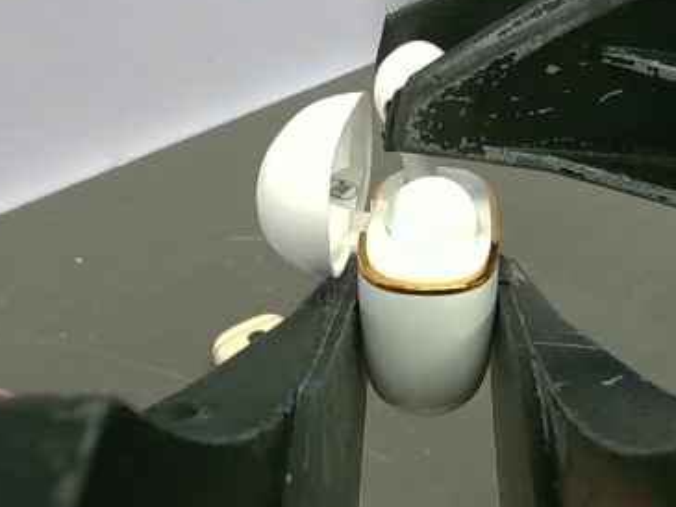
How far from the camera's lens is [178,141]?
773 mm

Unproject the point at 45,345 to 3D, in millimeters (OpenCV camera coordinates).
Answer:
(-198, 61, 529)

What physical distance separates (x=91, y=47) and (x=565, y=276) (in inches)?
19.30

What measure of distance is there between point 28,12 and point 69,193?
0.166 m

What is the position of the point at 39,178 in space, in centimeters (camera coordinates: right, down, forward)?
(-28.2, -7.3, 72.0)

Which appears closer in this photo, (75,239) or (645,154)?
(645,154)

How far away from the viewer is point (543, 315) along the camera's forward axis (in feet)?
0.360

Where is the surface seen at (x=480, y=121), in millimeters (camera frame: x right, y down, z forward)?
(24, -23, 121)

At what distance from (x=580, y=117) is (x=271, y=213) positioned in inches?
2.19

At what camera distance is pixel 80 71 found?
0.706 meters

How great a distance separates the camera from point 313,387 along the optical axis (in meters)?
0.086

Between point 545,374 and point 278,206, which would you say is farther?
point 278,206

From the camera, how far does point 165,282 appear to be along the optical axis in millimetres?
578

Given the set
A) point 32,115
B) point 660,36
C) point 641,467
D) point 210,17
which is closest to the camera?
point 641,467

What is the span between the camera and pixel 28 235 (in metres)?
0.646

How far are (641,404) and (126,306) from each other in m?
0.515

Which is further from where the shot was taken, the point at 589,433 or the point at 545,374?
the point at 545,374

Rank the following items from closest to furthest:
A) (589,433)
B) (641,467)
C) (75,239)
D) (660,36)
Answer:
(641,467), (589,433), (660,36), (75,239)

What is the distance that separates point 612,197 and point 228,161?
0.372m

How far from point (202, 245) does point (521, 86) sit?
0.520 m

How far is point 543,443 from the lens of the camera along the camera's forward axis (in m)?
0.069

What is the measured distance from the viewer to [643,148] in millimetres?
126

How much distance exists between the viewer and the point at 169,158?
749 mm
